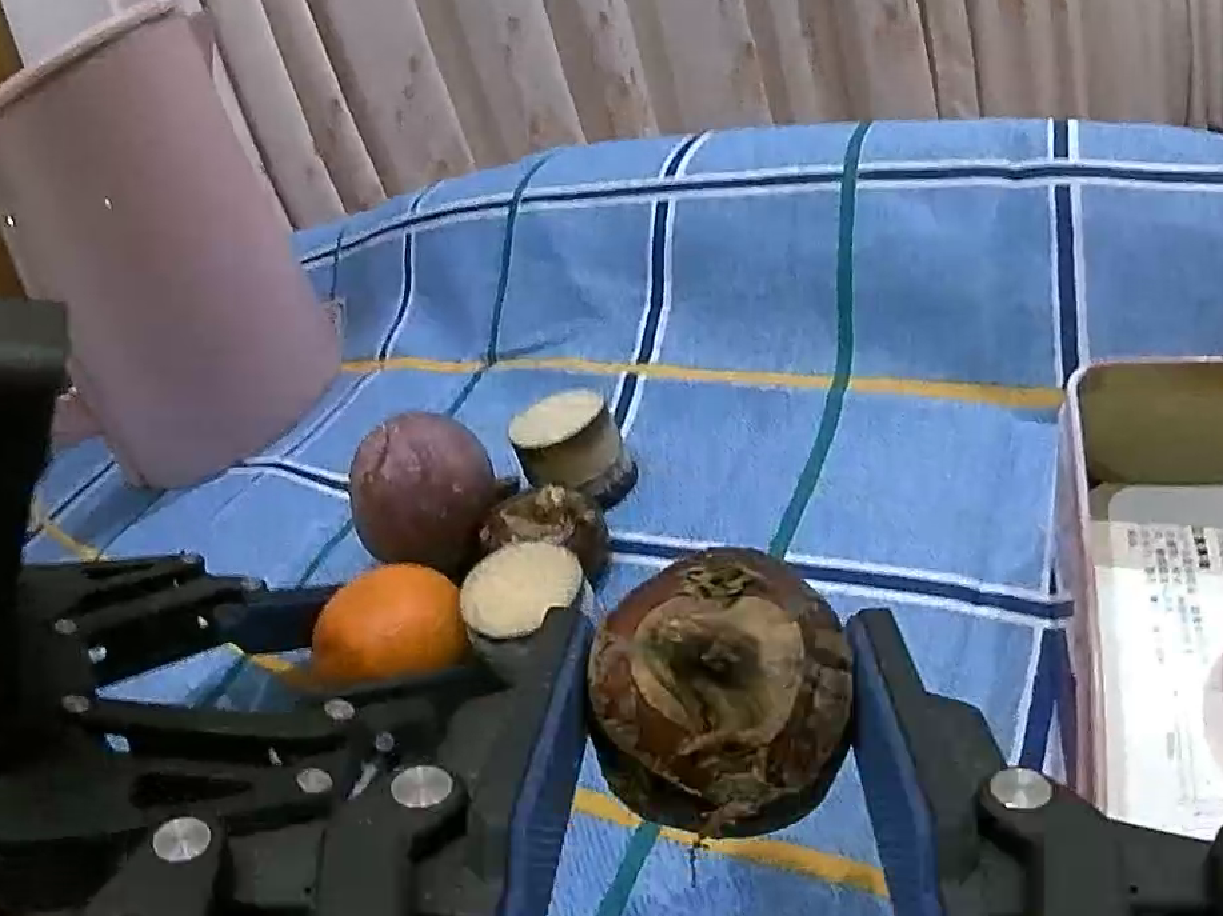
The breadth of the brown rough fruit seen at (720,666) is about 3.5 cm.
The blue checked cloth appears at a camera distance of 28.3 cm.
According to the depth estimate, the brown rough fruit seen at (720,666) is 10.2 cm from the camera.
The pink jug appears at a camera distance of 26.9 cm.
